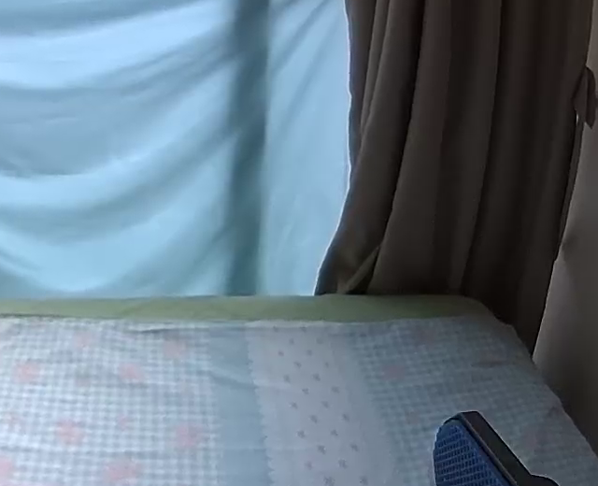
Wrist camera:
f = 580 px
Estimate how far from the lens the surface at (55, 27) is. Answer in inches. 39.5 in, roughly.
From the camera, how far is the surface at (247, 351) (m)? Somewhere near 0.945 m.
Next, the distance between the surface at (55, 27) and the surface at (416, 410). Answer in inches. It's about 37.7 in.
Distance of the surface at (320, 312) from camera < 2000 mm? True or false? True.
